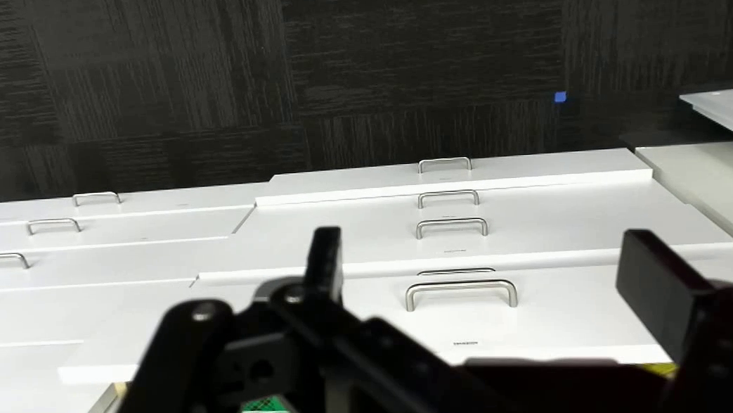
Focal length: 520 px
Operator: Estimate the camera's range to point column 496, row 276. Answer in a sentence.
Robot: The picture puts point column 496, row 276 at a depth of 0.567 m.
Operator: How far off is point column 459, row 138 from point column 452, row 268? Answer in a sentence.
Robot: A string stretched from point column 452, row 268 to point column 459, row 138 would measure 0.559 m.
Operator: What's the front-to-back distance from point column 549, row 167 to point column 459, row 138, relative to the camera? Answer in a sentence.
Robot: Relative to point column 549, row 167, point column 459, row 138 is further back by 0.207 m.
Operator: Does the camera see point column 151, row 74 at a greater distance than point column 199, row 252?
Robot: yes
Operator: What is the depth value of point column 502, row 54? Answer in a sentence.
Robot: In this image, the depth of point column 502, row 54 is roughly 1.139 m.
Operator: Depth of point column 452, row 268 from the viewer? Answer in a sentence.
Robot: The range from the camera to point column 452, row 268 is 0.733 m.
